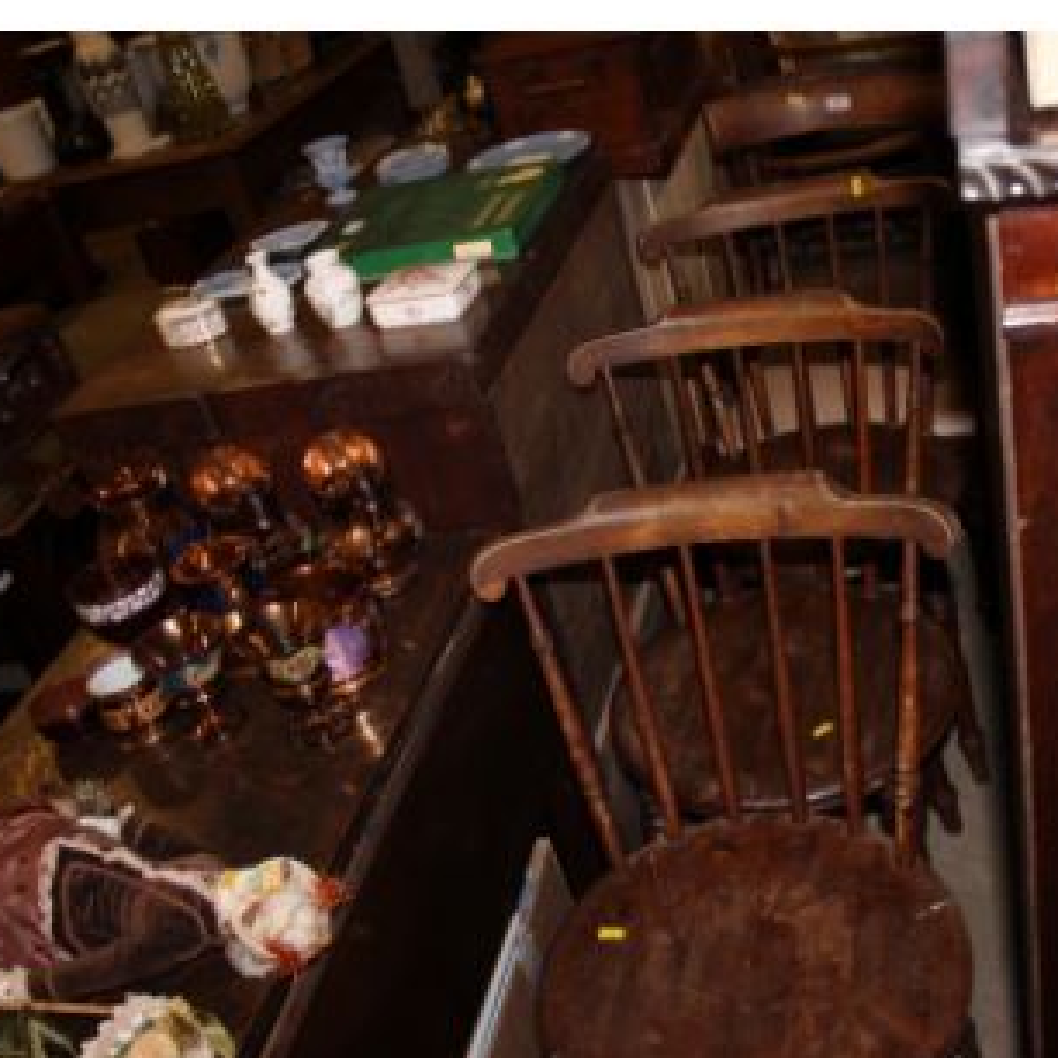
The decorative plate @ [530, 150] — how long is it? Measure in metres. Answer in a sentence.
It's 0.20 metres long.
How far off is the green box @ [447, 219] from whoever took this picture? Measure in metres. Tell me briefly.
About 2.48 metres from the camera.
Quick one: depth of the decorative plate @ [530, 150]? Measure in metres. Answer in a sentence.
The decorative plate @ [530, 150] sits about 2.81 metres away.
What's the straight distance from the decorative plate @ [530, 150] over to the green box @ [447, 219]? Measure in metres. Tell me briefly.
approx 0.38 metres
